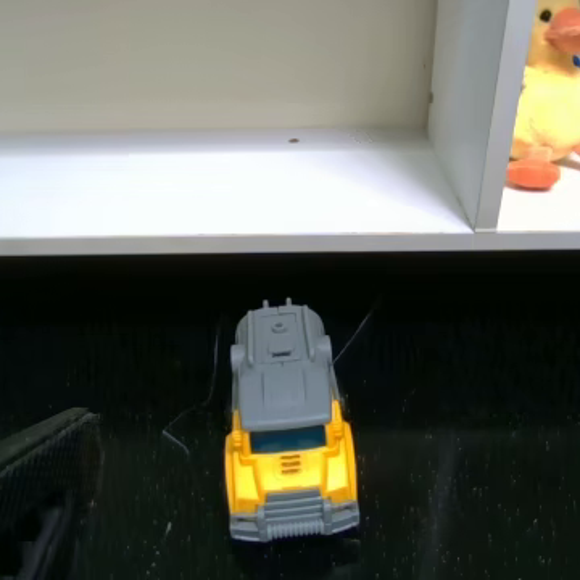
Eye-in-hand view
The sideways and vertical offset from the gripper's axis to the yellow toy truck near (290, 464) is 0.8 in left and 3.4 in down.
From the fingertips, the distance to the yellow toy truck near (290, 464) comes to 4.9 in.
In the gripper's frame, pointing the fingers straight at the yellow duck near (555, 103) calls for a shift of 5.2 in right and 1.3 in up.
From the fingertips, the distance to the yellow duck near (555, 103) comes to 12.8 in.
